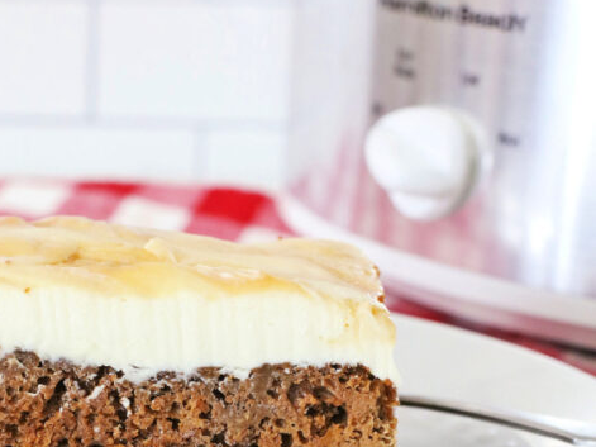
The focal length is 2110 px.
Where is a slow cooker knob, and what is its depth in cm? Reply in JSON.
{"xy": [425, 158], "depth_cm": 69.8}
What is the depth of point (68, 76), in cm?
98.0
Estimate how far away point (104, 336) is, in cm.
59.8
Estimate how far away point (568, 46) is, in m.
0.69
